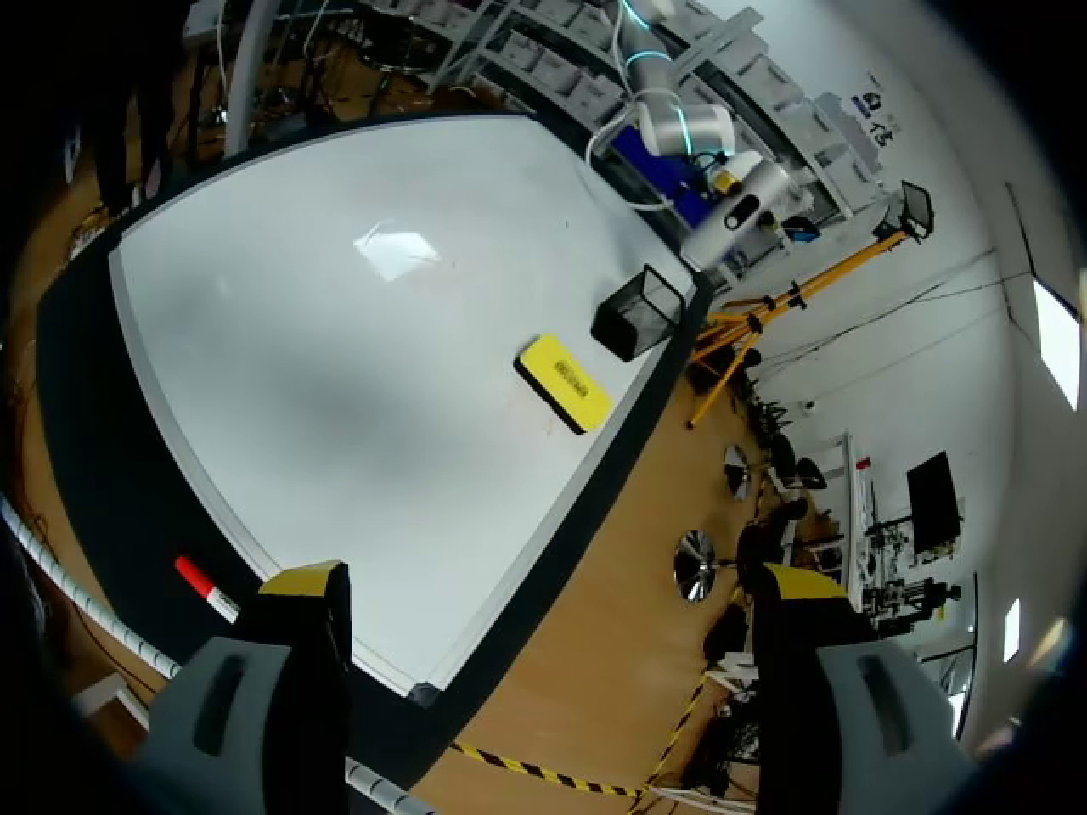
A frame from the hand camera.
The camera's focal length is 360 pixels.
(1) Would the holder go between two walls 0.04 meters apart? Return a boolean.
Solution: False
(2) What's your best estimate of how long the eraser is?
Solution: 0.116 meters.
(3) How far back from the lens is the eraser?
Solution: 0.367 meters.
